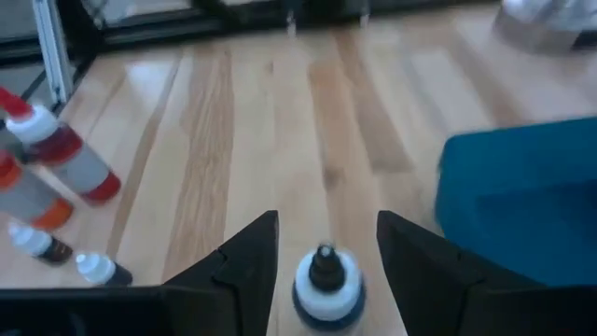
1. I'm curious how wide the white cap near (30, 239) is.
1.7cm.
